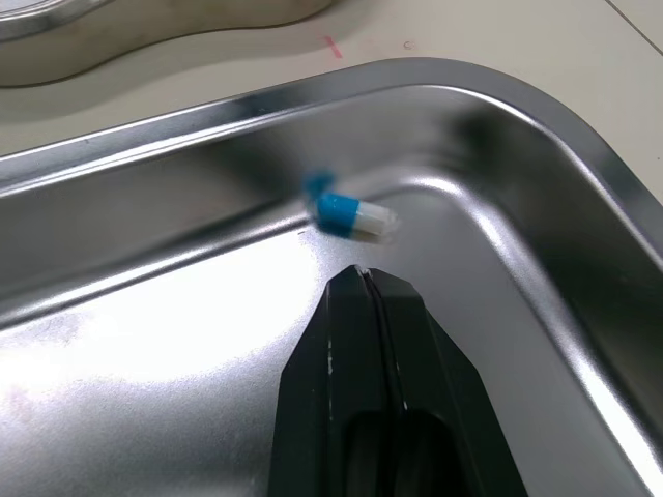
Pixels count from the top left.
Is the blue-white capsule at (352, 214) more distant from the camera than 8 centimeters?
Yep
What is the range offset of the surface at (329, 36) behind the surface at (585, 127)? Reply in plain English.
Behind the surface at (585, 127), at a greater camera distance, sits the surface at (329, 36), by 4.5 centimeters.
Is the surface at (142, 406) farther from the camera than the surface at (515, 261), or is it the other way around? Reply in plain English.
Between the surface at (142, 406) and the surface at (515, 261), the greater distance from the camera belongs to the surface at (515, 261).
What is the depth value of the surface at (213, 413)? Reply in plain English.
Looking through the camera, the surface at (213, 413) is about 9.1 centimeters away.
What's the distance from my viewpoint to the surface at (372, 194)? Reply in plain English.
Measured from the camera, the surface at (372, 194) is 11.7 centimeters away.
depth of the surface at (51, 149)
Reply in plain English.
The distance between the lens and the surface at (51, 149) is 8.7 centimeters.
